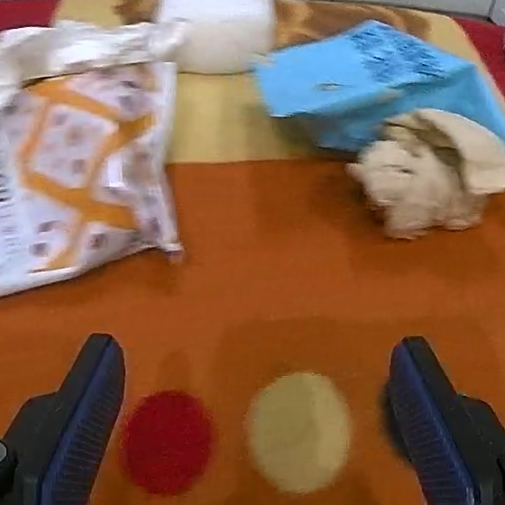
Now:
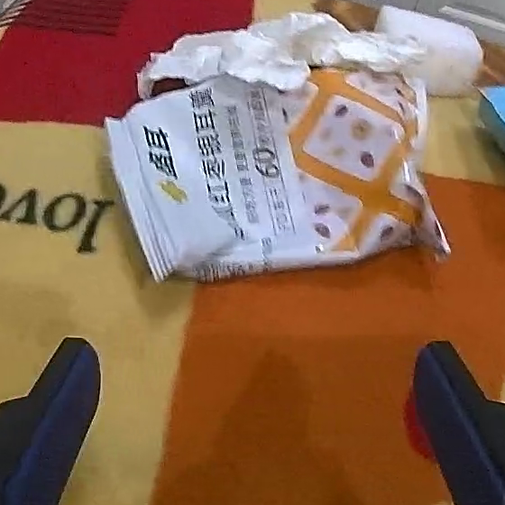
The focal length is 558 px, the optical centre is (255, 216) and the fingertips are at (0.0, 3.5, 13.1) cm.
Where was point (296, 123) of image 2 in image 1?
[23, 141]
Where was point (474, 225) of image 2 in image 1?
[248, 211]
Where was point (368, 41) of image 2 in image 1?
[104, 38]
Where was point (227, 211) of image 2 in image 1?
out of view
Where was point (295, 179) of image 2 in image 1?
[23, 201]
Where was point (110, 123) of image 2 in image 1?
out of view
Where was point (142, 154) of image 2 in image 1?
out of view
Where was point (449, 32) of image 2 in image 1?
[233, 1]
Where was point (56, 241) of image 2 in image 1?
out of view
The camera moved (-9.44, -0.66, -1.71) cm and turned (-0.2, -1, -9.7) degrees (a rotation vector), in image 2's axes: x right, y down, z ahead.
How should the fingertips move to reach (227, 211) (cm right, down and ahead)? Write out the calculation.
In image 1: out of view, so can't triangulate
Depth by eye: about 20.2 cm
Right of the camera = (x - centre x) * depth / focal length = (227 - 255) * 20.2 / 558 = -1.0 cm
Down from the camera = (y - centre y) * depth / focal length = (211 - 216) * 20.2 / 558 = -0.2 cm
Offset = (right, down, depth) - fingertips = (-1.0, -0.2, 20.2) - (0.0, 3.5, 13.1) = (-1.0, -3.7, 7.1) cm
Would the fingertips close on that exact spot? no
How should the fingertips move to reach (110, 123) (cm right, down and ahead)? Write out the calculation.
In image 1: out of view, so can't triangulate
Depth by eye: about 20.7 cm
Right of the camera: about -5.6 cm
Down from the camera: about -3.6 cm
Offset = (right, down, depth) - fingertips = (-5.6, -3.6, 20.7) - (0.0, 3.5, 13.1) = (-5.6, -7.1, 7.6) cm
Would the fingertips close on that exact spot? no
